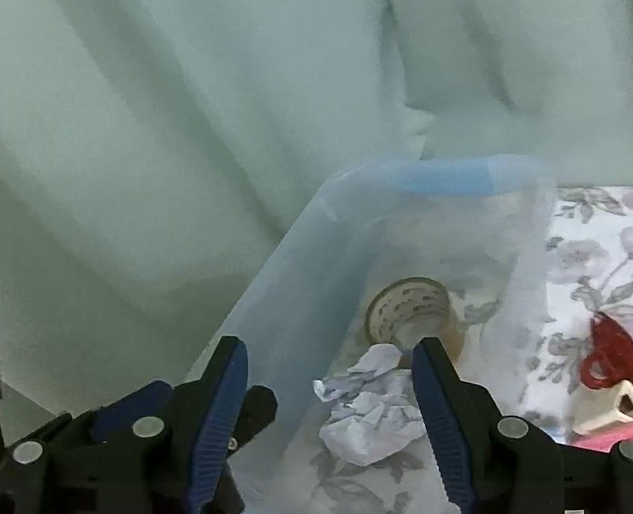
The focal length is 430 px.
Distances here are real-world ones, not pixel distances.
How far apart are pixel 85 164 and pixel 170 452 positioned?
310mm

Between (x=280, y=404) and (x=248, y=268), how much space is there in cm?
15.5

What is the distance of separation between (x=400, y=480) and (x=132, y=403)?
0.242m

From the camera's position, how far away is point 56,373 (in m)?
0.288

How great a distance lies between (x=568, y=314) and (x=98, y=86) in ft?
1.507

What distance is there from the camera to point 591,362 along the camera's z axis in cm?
27.0

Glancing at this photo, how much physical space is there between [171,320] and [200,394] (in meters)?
0.345

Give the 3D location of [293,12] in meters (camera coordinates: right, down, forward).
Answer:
(-0.022, -0.228, 0.349)

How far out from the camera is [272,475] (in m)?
0.392

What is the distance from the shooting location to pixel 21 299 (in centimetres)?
27.4

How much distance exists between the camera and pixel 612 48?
278mm

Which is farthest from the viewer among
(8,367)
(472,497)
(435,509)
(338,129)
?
(338,129)

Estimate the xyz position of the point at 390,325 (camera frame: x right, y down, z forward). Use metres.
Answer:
(0.072, 0.067, 0.406)

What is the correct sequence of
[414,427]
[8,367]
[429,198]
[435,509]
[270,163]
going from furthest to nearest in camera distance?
[270,163]
[429,198]
[414,427]
[8,367]
[435,509]

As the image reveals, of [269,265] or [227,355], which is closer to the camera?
[227,355]

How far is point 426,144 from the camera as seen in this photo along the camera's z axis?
0.520 metres

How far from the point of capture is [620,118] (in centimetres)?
32.7

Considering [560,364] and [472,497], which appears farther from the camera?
[560,364]

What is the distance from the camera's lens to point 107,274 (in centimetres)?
35.8

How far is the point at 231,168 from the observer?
0.453 m

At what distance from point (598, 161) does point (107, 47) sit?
495 millimetres

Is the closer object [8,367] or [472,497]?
[472,497]

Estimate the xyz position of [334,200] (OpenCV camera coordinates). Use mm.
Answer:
(16, -52, 388)
